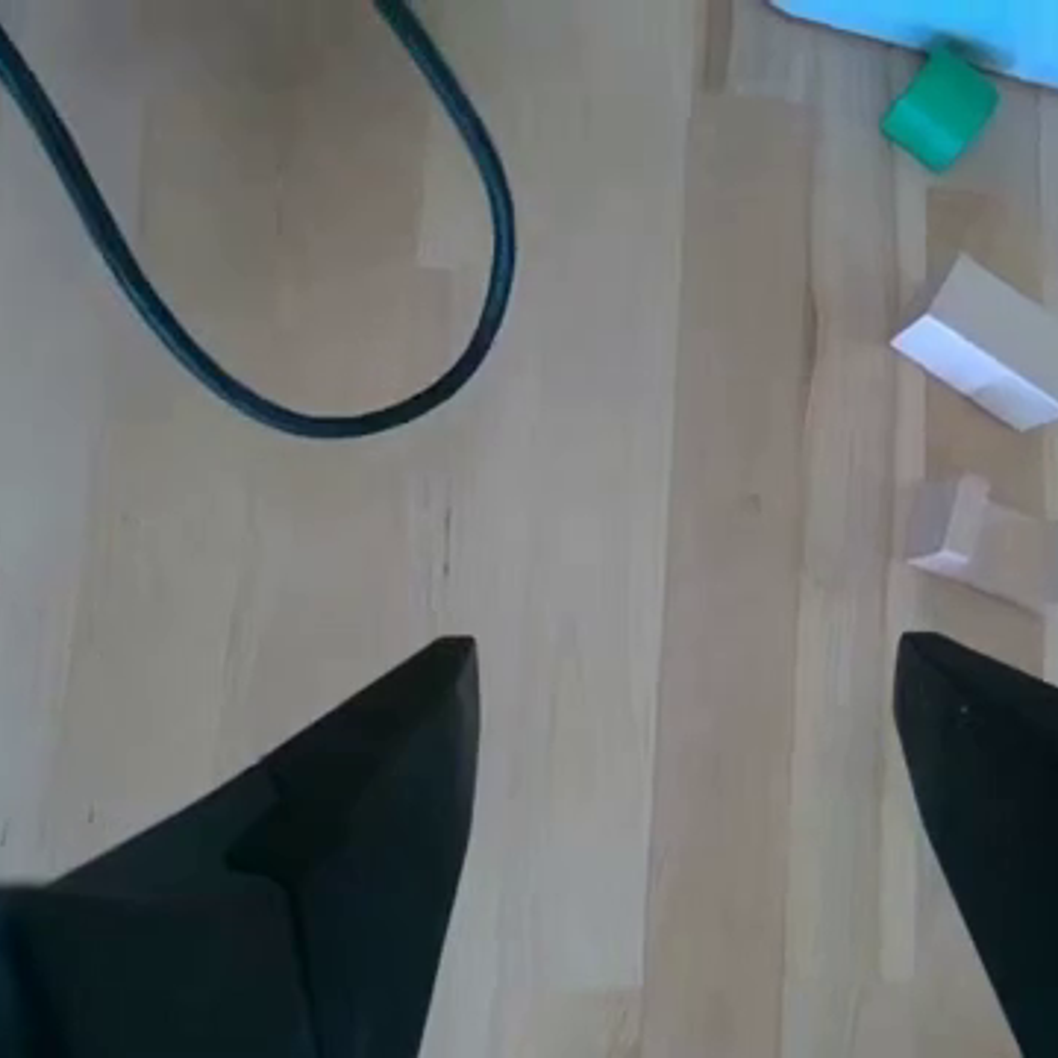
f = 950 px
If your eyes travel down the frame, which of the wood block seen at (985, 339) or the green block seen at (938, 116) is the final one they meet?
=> the wood block
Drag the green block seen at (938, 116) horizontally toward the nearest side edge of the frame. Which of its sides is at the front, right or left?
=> right
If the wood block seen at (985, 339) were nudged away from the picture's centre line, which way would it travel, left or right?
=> right
